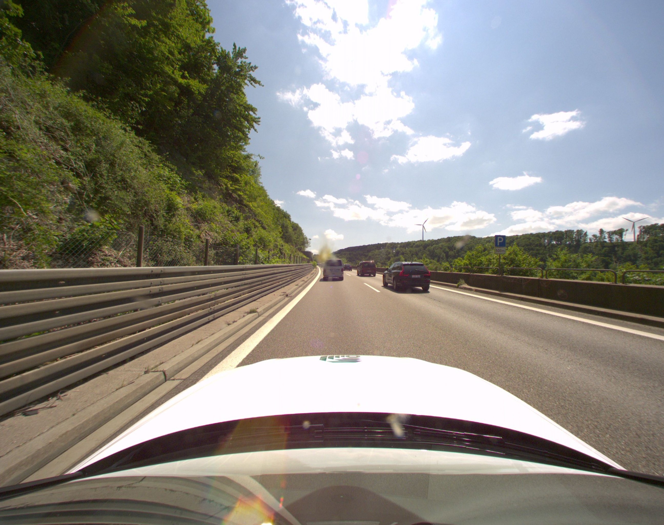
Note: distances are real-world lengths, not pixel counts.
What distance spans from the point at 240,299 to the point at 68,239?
162 inches

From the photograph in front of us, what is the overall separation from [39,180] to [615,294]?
542 inches

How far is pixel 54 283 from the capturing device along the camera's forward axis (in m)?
2.68

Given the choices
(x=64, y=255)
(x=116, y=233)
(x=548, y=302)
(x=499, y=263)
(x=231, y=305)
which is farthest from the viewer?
(x=499, y=263)

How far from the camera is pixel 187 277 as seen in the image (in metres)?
4.95

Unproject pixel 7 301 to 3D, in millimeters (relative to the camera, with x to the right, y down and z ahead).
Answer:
(-2977, 363, 2248)

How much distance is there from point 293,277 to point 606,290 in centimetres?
1566

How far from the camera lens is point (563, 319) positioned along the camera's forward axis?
6.48 meters

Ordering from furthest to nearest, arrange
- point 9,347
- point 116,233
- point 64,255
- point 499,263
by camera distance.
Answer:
point 499,263, point 116,233, point 64,255, point 9,347

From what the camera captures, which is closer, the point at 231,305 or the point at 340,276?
the point at 231,305

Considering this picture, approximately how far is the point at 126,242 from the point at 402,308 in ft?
29.0

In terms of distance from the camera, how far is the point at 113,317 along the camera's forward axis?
3858 millimetres

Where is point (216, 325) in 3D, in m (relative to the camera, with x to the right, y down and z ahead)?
(-2.76, 1.46, 5.70)

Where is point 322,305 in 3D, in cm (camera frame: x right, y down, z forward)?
(-51, 162, 920)

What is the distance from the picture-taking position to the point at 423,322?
635 centimetres

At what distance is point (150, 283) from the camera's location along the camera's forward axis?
12.9ft

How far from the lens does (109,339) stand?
3.27 meters

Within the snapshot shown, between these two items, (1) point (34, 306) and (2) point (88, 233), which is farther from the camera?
(2) point (88, 233)

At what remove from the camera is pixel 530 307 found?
8.16m

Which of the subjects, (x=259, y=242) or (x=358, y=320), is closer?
(x=358, y=320)

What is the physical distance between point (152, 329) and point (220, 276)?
2.52 meters

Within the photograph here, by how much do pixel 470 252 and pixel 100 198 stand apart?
26719 mm

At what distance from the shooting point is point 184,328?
16.1 feet
